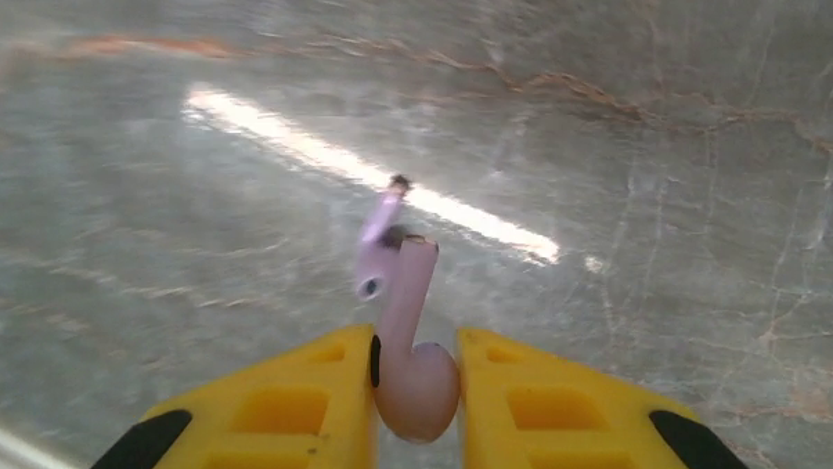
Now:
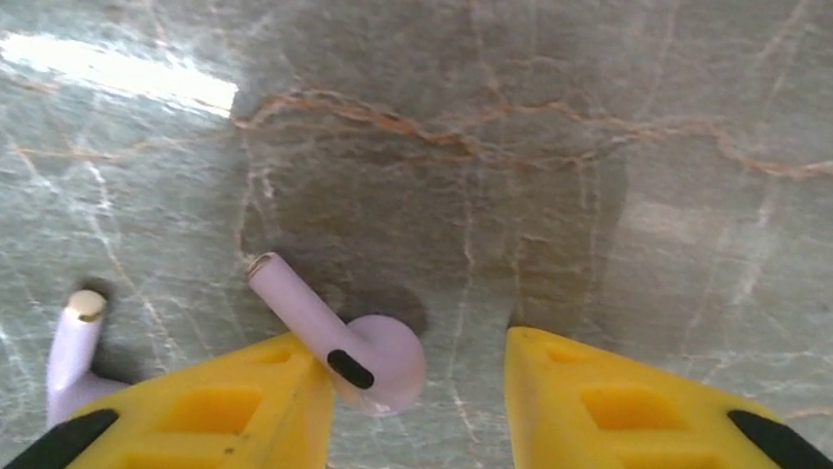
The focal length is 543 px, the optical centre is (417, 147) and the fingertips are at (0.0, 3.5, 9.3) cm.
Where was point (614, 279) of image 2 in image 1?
[724, 217]
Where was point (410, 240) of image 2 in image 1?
[596, 172]
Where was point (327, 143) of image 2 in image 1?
[560, 104]
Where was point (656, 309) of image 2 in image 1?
[753, 245]
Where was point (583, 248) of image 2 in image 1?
[704, 191]
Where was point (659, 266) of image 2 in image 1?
[755, 211]
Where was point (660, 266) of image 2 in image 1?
[756, 211]
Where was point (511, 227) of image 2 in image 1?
[660, 170]
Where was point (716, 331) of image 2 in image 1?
[797, 269]
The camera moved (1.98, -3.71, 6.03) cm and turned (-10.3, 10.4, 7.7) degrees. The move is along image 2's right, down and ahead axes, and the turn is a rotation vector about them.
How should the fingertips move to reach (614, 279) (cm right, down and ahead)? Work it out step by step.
Match in image 1: (724, 217)
Lens distortion: small
Corrected for the turn = (724, 217) rotated by (10.3, -10.4, -7.7) degrees = (604, 85)
Shift in y = 85 − 279 = -194 px
Pixels from centre = 85 − 147 = -62 px
Depth = (focal length × move down − pixels from centre × move ahead) ÷ shift = (543 × (-3.71) − (-62) × 6.03) ÷ (-194) = (-2014.53 − (-373.86)) ÷ (-194) = -1640.67 ÷ (-194) = 8.5 cm
Right of the camera = (x − centre x) × depth ÷ focal length = (614 − 417) × 8.5 ÷ 543 = 3.1 cm
Down from the camera = (y − centre y) × depth ÷ focal length = (279 − 147) × 8.5 ÷ 543 = 2.1 cm
Offset = (right, down, depth) − fingertips = (3.1, 2.1, 8.5) − (0.0, 3.5, 9.3) = (3.1, -1.4, -0.8) cm
Between the fingers? maybe
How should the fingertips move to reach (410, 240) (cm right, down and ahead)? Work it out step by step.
Match in image 1: (596, 172)
Lens distortion: small
Corrected for the turn = (596, 172) rotated by (10.3, -10.4, -7.7) degrees = (488, 58)
Shift in y = 58 − 240 = -182 px
Pixels from centre = 58 − 147 = -89 px
Depth = (focal length × move down − pixels from centre × move ahead) ÷ shift = (543 × (-3.71) − (-89) × 6.03) ÷ (-182) = (-2014.53 − (-536.67)) ÷ (-182) = -1477.86 ÷ (-182) = 8.1 cm
Right of the camera = (x − centre x) × depth ÷ focal length = (410 − 417) × 8.1 ÷ 543 = -0.1 cm
Down from the camera = (y − centre y) × depth ÷ focal length = (240 − 147) × 8.1 ÷ 543 = 1.4 cm
Offset = (right, down, depth) − fingertips = (-0.1, 1.4, 8.1) − (0.0, 3.5, 9.3) = (-0.1, -2.1, -1.2) cm
Between the fingers? no
